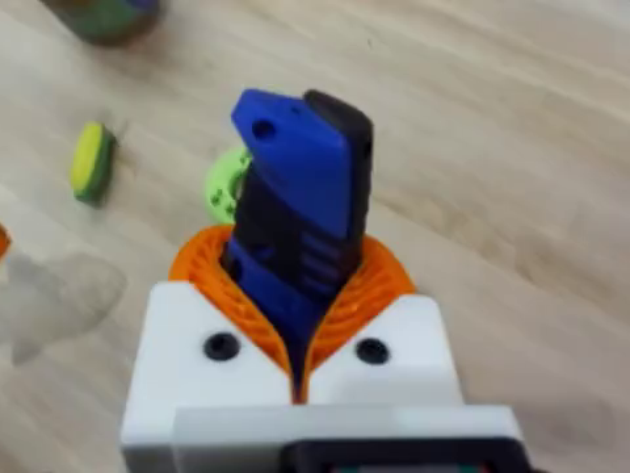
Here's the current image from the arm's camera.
### How far does the camera sit from the spot at pixel (462, 130)? [cm]
Close to 52.2 cm.

### How far does the camera sit from the spot at pixel (250, 47)? [cm]
Close to 58.9 cm.

### How far does the camera sit from the spot at pixel (97, 231)? [cm]
Close to 52.3 cm.

### How far does the camera sit from the spot at pixel (624, 422)? [cm]
Close to 40.9 cm.

### How far does the camera sit from the spot at pixel (218, 214)? [cm]
Close to 49.6 cm.

